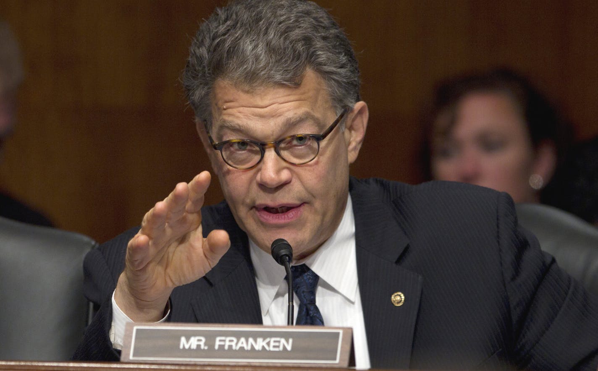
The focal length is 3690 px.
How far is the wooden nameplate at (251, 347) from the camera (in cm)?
374.1
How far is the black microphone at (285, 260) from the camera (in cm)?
390.7
